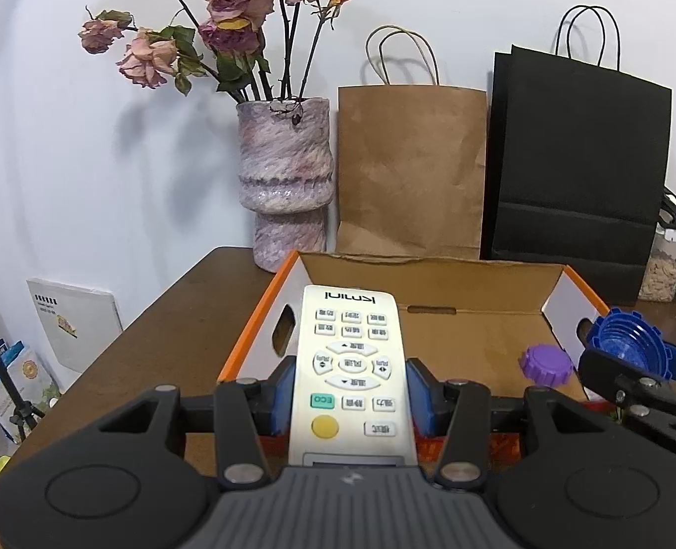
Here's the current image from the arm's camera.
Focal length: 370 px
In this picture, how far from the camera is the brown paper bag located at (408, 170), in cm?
47.3 centimetres
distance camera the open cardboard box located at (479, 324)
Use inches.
15.9 inches
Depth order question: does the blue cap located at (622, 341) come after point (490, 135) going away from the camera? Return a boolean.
False
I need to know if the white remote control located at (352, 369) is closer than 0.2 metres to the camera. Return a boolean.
True
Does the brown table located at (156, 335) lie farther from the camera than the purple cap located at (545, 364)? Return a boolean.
True
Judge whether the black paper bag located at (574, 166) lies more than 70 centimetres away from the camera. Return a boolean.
False
